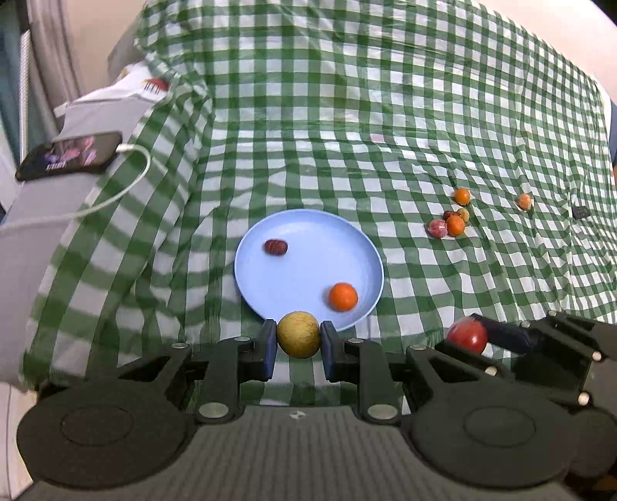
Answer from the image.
Across, is the orange fruit @ (343,296) bigger than 5 cm? True or false? Answer: False
Which is the closer of the two, the light blue plate or the yellow round fruit @ (299,327)? Answer: The yellow round fruit
How far is the dark phone @ (91,153) from where the picture was taken? Answer: About 26.5 cm
